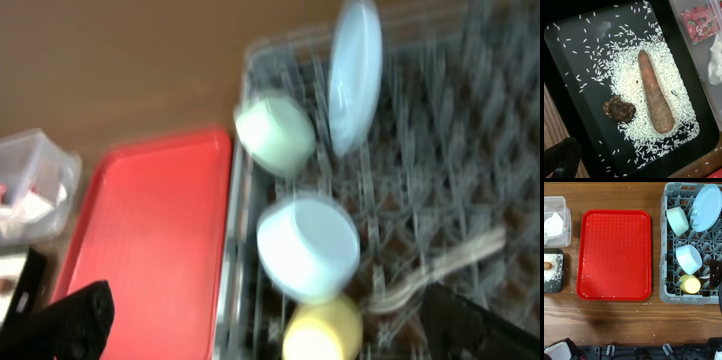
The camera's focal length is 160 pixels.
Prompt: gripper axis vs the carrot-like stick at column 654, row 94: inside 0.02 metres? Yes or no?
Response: no

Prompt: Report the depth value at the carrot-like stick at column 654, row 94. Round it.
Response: Its depth is about 0.23 metres.

